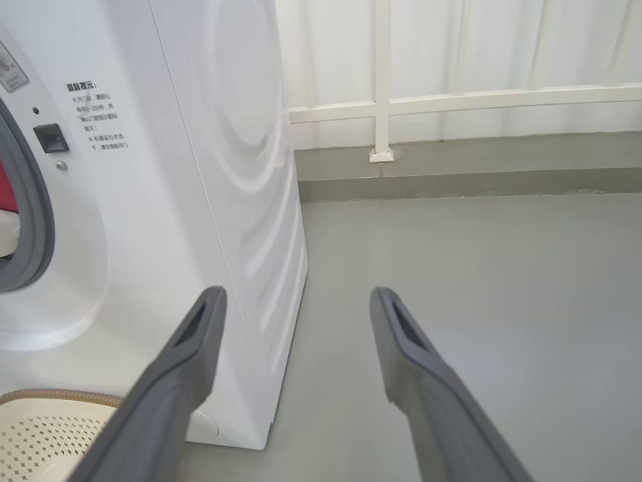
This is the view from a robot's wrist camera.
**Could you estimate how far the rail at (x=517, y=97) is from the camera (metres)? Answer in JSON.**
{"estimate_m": 1.119}

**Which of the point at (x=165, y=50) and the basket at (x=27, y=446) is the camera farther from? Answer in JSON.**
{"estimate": "basket at (x=27, y=446)"}

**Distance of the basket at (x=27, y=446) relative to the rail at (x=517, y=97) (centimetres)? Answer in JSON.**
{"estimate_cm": 139.0}

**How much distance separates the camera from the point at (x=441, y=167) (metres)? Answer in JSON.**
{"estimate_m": 1.132}

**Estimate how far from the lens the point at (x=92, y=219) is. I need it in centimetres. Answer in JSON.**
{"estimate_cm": 31.5}

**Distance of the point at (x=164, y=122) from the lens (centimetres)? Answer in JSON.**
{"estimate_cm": 26.9}

